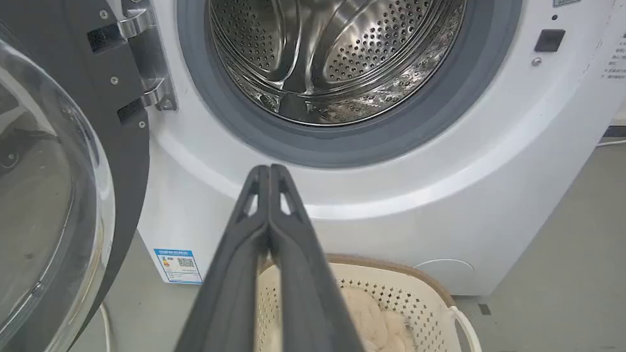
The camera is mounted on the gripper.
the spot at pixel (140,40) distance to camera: 0.297m.
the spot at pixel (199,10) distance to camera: 0.288m.
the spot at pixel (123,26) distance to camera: 0.263m.
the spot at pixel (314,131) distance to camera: 0.474m.
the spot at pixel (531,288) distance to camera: 0.659m.
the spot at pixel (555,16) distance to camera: 0.308m.
